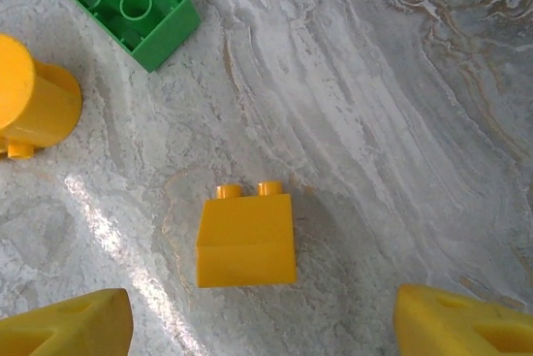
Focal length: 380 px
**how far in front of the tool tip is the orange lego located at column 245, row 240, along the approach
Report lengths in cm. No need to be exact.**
3 centimetres

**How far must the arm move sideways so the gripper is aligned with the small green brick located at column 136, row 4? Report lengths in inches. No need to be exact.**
2 inches left

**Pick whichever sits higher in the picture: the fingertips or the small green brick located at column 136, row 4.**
the small green brick located at column 136, row 4

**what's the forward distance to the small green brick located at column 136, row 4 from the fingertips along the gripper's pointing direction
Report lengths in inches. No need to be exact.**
4 inches

